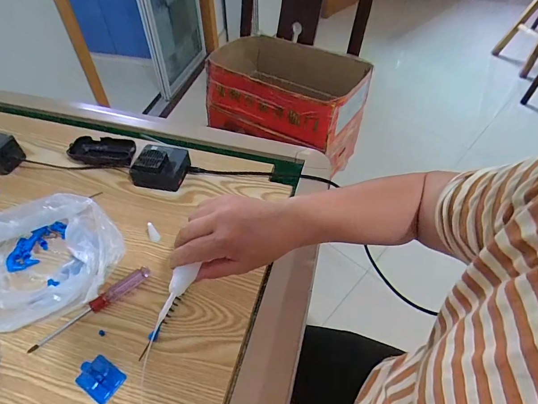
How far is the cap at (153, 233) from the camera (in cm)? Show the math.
Edge pixels: (147, 223), (159, 241)
Real size parallel to the image plane ≈ 3.0 cm
Apparent size = √((159 - 147)² + (241 - 223)²) = 22 px
Focal length ≈ 340 px
Depth = focal length · real size / apparent size = 340 · 3.0 / 22 = 46.4 cm
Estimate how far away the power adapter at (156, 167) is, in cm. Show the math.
Edge pixels: (130, 166), (190, 166)
Real size parallel to the image plane ≈ 9.8 cm
Apparent size = 190 - 130 = 60 px
Depth = focal length · real size / apparent size = 340 · 9.8 / 60 = 55.5 cm
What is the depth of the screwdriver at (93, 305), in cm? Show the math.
Edge pixels: (27, 353), (149, 268)
Real size parallel to the image plane ≈ 17.9 cm
Apparent size = √((149 - 27)² + (353 - 268)²) = 149 px
Depth = focal length · real size / apparent size = 340 · 17.9 / 149 = 40.8 cm
